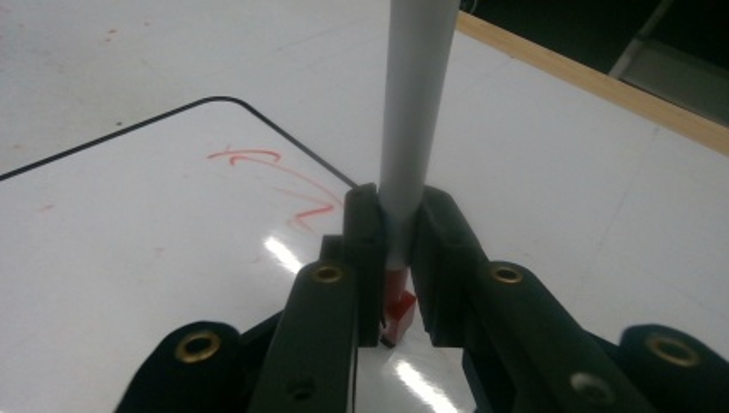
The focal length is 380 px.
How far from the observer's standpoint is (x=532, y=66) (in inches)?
12.23

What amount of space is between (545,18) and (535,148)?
5.025ft

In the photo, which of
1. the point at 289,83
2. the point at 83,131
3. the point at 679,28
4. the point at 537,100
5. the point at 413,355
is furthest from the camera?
the point at 679,28

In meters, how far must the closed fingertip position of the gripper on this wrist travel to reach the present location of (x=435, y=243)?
0.03

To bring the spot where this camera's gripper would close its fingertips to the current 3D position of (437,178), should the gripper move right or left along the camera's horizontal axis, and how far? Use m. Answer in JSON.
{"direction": "right", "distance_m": 0.031}

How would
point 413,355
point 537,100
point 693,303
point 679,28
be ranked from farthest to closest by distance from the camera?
point 679,28
point 537,100
point 693,303
point 413,355

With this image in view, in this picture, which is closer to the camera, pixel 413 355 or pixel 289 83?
pixel 413 355

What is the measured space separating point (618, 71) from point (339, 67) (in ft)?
4.73

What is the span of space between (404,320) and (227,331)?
0.06 metres

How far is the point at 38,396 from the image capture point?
11.2 centimetres

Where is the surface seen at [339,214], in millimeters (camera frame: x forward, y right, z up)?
(174, -11, -4)

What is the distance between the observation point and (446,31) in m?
0.07

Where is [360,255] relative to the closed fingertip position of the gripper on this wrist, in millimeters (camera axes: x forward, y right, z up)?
(-35, -10, -4)

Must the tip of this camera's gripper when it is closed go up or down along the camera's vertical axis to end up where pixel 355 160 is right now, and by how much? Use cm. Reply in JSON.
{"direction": "up", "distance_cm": 3.1}

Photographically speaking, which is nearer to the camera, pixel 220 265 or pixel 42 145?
pixel 220 265

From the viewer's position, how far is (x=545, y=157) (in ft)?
0.75

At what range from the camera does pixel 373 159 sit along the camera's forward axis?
0.21m

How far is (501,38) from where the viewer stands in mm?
381

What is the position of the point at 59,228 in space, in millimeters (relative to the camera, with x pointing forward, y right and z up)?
(150, -123, -9)

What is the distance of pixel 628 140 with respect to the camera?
0.26 m

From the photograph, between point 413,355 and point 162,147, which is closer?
point 413,355

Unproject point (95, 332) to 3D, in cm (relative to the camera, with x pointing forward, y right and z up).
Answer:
(12.5, -9.1, -4.3)

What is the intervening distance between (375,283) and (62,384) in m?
0.11

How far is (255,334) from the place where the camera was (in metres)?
0.07

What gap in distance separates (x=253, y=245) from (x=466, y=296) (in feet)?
0.35

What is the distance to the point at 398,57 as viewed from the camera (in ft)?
0.22

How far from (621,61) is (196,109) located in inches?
60.27
